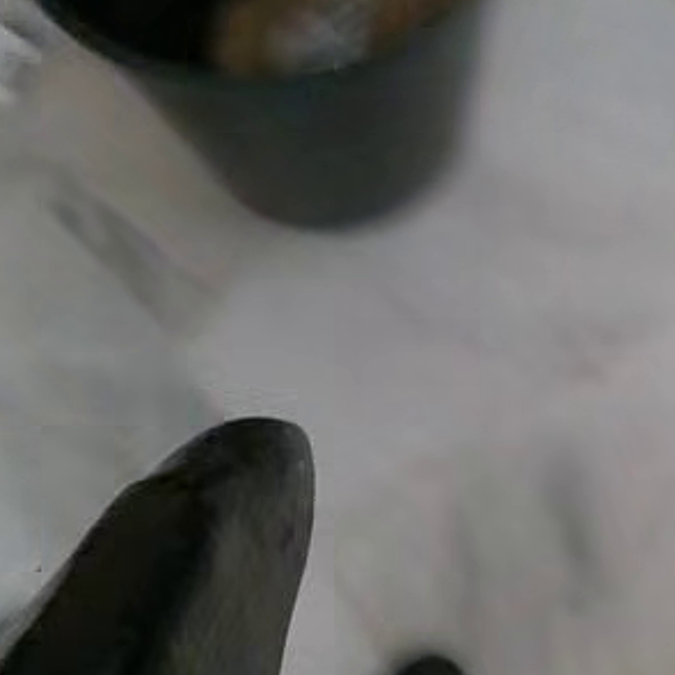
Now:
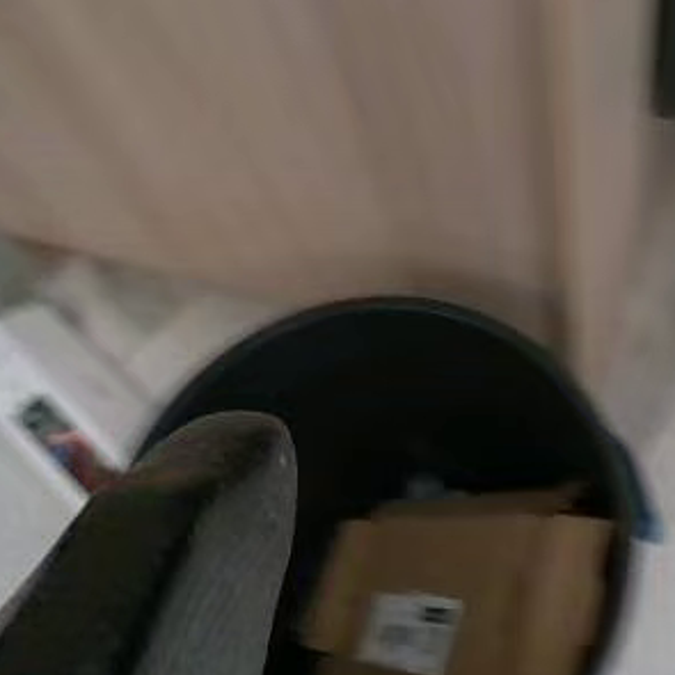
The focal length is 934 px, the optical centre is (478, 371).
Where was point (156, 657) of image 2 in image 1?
on the gripper
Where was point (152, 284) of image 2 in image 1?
out of view
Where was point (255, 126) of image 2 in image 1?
out of view
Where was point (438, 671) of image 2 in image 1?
[359, 56]
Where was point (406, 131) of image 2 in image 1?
out of view
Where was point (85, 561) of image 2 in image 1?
on the gripper
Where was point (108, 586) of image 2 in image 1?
on the gripper
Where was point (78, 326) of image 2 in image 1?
out of view
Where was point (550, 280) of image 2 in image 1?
out of view
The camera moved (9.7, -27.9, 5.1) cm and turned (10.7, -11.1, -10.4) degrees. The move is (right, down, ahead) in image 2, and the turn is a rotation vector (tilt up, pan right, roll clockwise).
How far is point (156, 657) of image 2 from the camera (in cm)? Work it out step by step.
Same point in image 1: it moves with the camera, so can't triangulate
Depth ≈ 6.2 cm
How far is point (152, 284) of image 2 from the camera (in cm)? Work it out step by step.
Same point in image 1: out of view, so can't triangulate
Depth ≈ 91.4 cm
